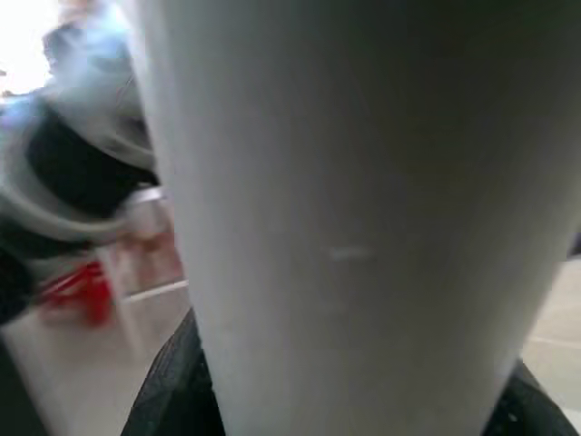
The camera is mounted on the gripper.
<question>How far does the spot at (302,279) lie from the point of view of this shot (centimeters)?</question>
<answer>5.5</answer>
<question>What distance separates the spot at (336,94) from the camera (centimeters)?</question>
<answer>4.4</answer>
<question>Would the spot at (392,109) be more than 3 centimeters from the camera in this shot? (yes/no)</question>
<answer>Yes.</answer>
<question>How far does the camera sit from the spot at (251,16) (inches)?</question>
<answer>1.7</answer>
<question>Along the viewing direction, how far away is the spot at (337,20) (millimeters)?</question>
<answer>41</answer>
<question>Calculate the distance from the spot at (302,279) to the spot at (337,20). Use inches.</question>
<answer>1.4</answer>
